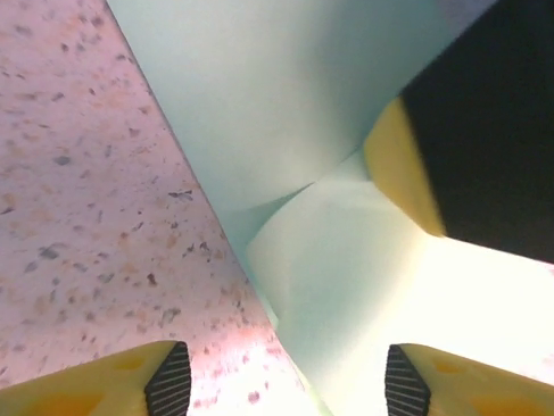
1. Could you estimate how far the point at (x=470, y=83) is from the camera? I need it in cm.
8.8
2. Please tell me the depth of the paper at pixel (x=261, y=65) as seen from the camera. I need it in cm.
13.4
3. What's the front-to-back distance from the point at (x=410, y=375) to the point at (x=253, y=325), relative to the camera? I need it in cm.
5.7
